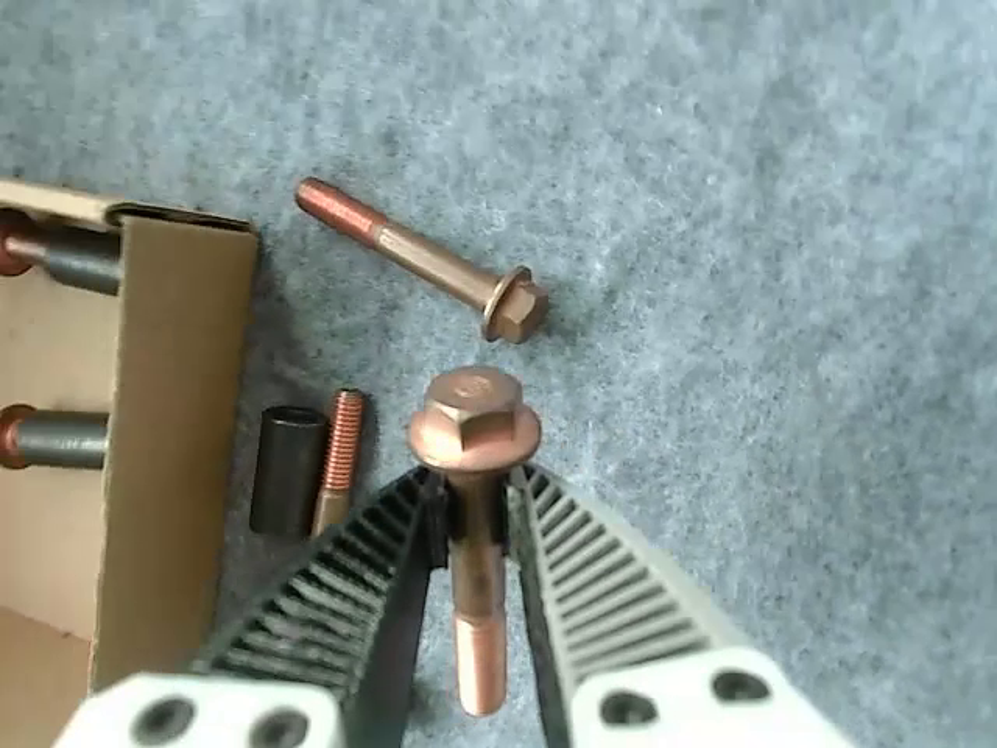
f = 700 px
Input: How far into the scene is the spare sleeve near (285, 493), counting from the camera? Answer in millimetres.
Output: 194
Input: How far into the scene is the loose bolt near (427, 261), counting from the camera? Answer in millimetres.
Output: 180
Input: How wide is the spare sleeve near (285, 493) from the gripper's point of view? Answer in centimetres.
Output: 2
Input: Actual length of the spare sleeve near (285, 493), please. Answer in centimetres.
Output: 4
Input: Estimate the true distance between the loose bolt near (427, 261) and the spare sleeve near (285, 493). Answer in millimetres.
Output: 75
